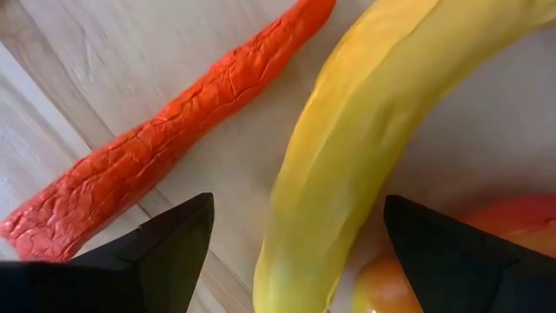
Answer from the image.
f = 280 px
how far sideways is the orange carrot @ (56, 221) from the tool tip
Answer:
left by 3.5 in
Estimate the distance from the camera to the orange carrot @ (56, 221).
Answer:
3.9 in
